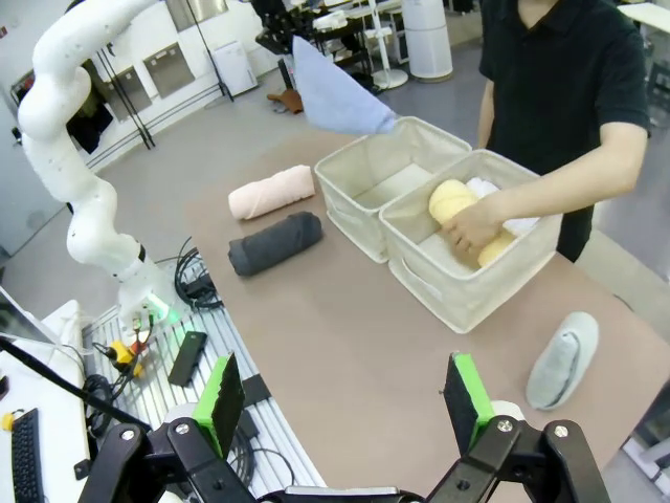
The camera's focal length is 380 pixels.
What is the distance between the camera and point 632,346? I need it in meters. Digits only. 0.506
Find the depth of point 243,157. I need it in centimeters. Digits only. 294.1
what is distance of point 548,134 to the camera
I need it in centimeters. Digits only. 67.6
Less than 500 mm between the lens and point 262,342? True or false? False.
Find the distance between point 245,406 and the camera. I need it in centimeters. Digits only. 77.3
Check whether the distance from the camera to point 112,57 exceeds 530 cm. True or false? False.
